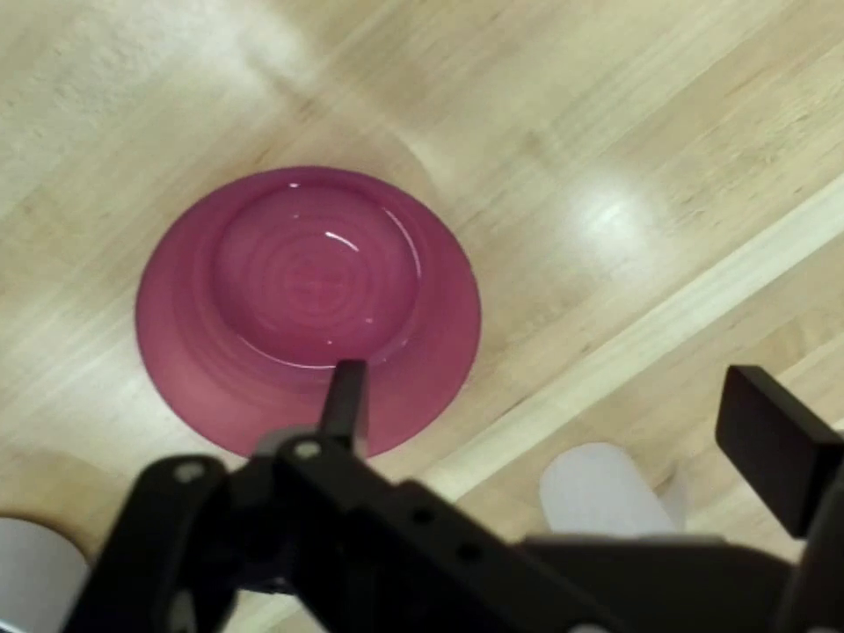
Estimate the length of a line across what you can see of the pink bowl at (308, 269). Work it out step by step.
Real size ≈ 12.3 cm
Opposite edges: (136, 312), (479, 309)
Apparent size = √((479 − 136)² + (312 − 309)²) = 343 px
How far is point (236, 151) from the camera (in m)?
0.24
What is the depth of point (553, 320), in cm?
29.1
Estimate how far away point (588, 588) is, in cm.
8.4
